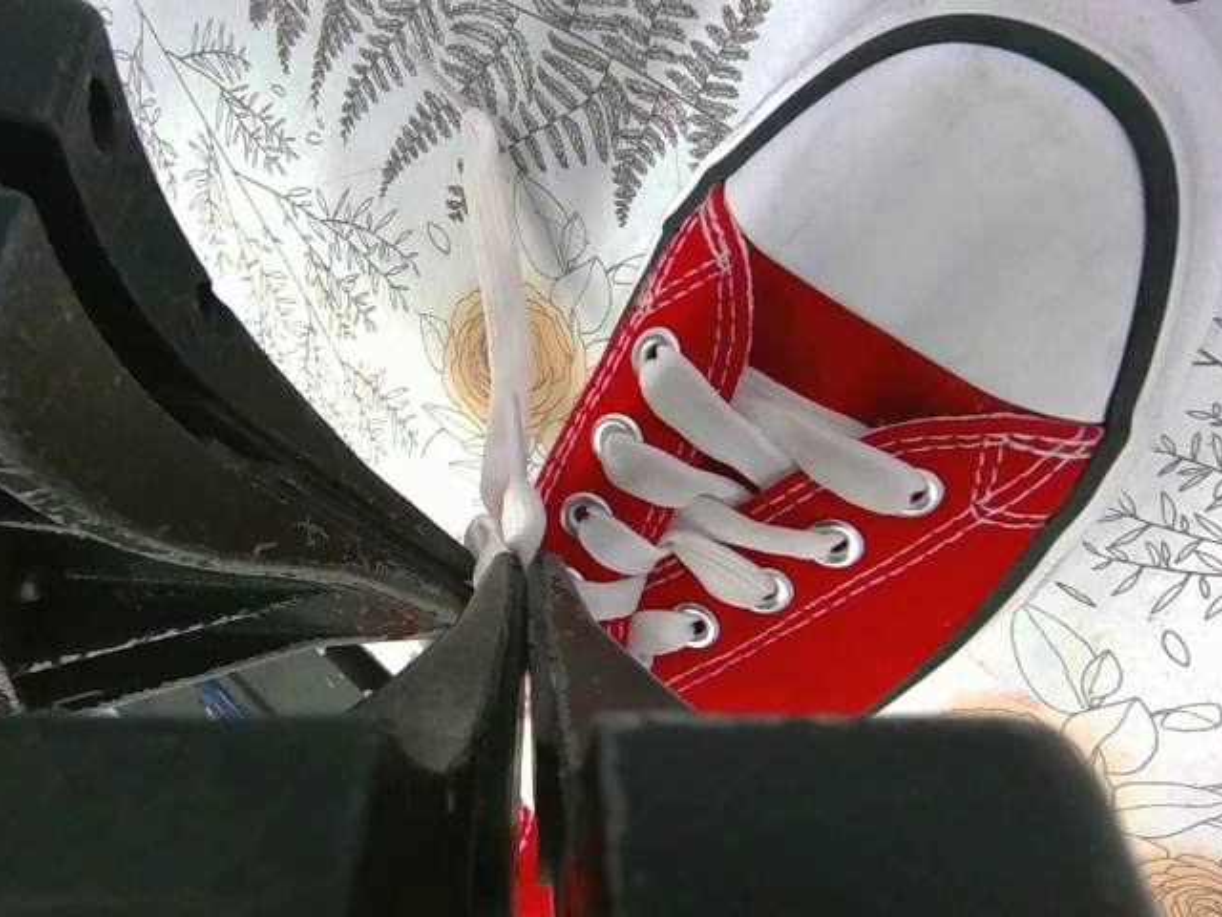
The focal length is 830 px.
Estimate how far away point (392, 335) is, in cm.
22.5
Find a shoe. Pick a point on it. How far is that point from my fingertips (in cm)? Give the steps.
Where the fingertips would meet: at (528, 569), depth ≈ 14.9 cm
Shoe: at (898, 354), depth ≈ 12.5 cm
Forward = object depth − fingertip depth = 12.5 − 14.9 = -2.4 cm
Right of the fingertips ≈ 5.6 cm
Down from the fingertips ≈ -3.5 cm
Total distance = √(forward² + right² + down²) = √((-2.4)² + 5.6² + (-3.5)²) = 7.0 cm
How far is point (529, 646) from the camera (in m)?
0.102
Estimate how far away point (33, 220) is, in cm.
7.4
